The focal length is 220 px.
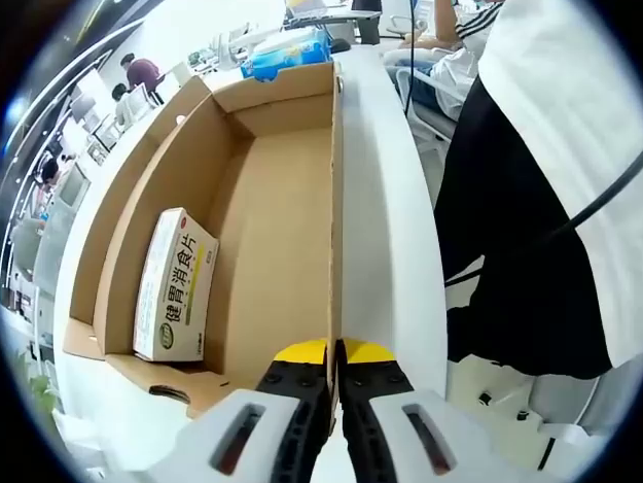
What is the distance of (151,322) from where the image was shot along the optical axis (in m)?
0.110

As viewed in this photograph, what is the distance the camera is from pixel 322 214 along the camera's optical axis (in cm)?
19.5

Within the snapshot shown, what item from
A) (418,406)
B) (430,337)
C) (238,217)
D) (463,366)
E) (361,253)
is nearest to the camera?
(418,406)

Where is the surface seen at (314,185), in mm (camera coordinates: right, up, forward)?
(-7, 55, 211)

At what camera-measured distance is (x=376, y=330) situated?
0.494ft

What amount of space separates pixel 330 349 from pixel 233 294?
0.128m

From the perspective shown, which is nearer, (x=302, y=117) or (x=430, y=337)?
(x=430, y=337)

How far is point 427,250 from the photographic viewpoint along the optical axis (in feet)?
0.554

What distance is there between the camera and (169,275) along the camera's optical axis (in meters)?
0.132

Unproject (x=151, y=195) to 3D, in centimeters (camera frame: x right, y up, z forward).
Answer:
(-14.4, 4.0, 14.1)

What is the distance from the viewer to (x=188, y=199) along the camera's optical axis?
0.620 feet

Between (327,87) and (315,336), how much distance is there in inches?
9.70

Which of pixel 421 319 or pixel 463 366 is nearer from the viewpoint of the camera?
pixel 421 319

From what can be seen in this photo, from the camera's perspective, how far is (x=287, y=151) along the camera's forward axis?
0.241 metres

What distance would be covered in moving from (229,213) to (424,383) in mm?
239

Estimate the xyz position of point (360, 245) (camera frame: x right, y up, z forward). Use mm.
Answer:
(33, -3, 182)

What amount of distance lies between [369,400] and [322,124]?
27.6 cm

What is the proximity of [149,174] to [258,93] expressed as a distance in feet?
0.498

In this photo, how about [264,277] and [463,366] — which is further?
[463,366]

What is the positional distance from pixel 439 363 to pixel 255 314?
0.499ft

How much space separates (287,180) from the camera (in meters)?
0.221

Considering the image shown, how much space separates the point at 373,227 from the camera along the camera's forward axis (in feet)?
0.613

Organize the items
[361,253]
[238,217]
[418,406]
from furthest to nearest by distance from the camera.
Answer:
[238,217]
[361,253]
[418,406]
